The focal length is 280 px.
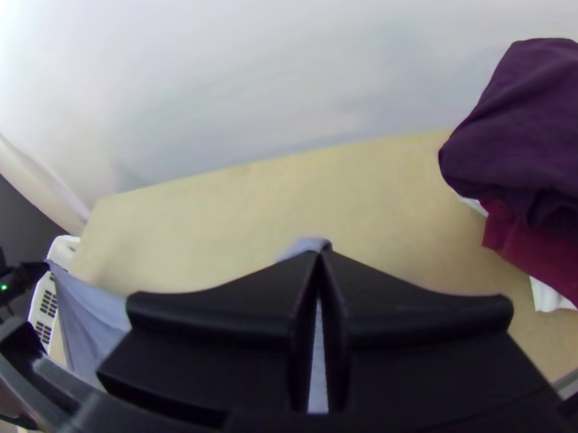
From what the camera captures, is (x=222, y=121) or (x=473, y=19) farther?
(x=222, y=121)

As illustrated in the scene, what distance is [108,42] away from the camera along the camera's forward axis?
0.331 m

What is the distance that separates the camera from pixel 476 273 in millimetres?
203

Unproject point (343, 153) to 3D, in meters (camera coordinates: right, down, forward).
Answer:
(0.071, -0.082, 0.351)

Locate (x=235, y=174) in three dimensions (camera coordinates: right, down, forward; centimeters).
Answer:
(-8.6, -6.6, 43.2)

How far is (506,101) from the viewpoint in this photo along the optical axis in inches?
4.89

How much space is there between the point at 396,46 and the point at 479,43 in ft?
0.403

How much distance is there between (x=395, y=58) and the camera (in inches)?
12.07

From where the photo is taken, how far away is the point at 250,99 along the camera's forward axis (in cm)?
41.5

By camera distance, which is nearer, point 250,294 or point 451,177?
point 250,294

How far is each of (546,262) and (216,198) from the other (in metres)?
0.419

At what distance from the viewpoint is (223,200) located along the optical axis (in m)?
0.413

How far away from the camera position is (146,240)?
46.3cm

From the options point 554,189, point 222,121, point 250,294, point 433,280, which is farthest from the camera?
point 222,121

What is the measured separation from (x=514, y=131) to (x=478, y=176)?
0.124ft

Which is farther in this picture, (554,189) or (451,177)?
(451,177)

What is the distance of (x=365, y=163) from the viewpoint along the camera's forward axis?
32.5 centimetres

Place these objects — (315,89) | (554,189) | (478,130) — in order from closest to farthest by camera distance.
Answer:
1. (554,189)
2. (478,130)
3. (315,89)

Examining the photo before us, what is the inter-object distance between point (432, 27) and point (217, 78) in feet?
1.077

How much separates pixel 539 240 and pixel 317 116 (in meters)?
0.370

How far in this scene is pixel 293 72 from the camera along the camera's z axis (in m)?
0.361

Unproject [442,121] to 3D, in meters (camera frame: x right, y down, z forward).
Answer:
(0.246, -0.150, 0.375)

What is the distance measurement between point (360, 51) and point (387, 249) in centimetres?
26.0
